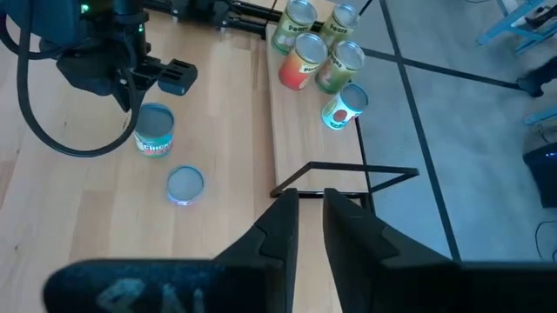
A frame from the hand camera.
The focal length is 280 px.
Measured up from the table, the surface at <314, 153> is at 4.4 centimeters.
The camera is 51.3 centimeters above the table.
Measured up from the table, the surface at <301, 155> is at 4.4 centimeters.
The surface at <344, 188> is 4.3 centimeters above the table.
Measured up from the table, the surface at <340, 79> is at 10.0 centimeters.
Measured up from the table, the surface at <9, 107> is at 0.0 centimeters.
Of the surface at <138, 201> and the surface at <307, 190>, the surface at <138, 201> is lower.
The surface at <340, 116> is 9.1 centimeters above the table.
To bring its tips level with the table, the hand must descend 41.6 centimeters.
